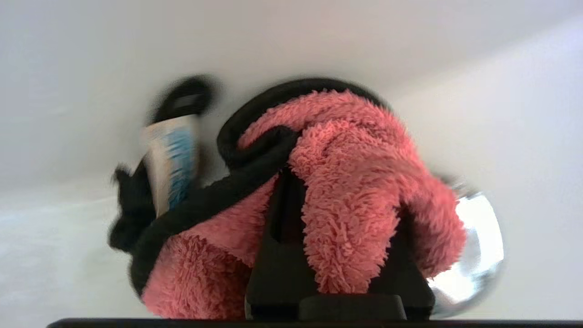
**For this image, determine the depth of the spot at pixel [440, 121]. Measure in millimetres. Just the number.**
147

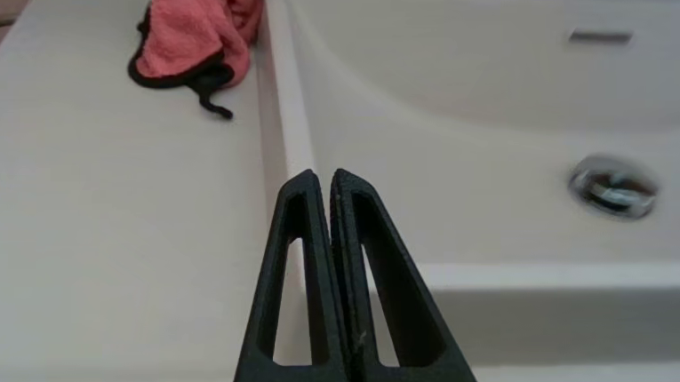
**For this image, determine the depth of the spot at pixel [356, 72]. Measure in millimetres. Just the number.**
530

